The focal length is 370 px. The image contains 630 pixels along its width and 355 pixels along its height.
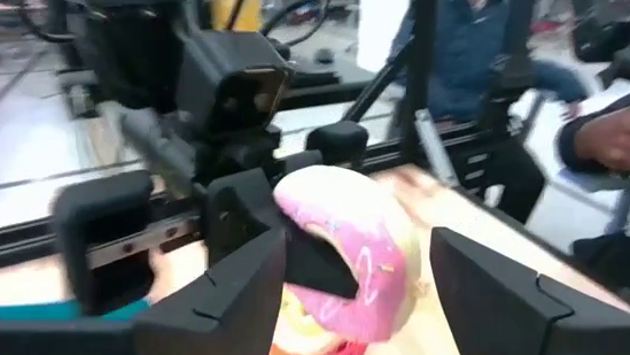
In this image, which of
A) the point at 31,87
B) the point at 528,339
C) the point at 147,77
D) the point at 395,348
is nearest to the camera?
the point at 528,339

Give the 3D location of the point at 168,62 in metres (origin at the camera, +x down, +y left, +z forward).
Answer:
(-0.067, 0.085, 0.218)

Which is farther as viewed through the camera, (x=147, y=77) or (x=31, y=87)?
(x=31, y=87)

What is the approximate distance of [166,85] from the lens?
223 mm

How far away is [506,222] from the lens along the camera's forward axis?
21.58 inches

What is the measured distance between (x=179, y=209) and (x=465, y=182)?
732 millimetres

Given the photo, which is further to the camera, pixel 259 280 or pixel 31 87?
pixel 31 87

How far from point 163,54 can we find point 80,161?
2.805m

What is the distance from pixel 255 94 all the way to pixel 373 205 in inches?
3.47

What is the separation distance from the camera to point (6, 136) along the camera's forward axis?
2.944 meters

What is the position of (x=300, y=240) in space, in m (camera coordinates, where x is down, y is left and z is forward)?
(0.028, 0.006, 0.164)

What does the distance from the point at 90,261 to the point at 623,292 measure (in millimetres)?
527

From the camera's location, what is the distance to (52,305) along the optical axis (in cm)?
34.6

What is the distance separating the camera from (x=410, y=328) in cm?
39.3

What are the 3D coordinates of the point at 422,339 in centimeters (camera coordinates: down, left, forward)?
(16.7, -11.2, 37.9)

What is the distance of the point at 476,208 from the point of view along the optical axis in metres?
0.585

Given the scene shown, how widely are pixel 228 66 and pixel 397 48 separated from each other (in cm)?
50.2

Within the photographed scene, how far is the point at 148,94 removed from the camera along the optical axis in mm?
222

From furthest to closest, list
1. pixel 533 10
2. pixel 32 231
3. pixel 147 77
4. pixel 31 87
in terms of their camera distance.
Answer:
1. pixel 31 87
2. pixel 533 10
3. pixel 32 231
4. pixel 147 77

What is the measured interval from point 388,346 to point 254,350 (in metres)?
0.338

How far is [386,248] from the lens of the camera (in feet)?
0.469

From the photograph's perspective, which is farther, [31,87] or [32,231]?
[31,87]

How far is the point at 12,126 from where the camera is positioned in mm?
3108
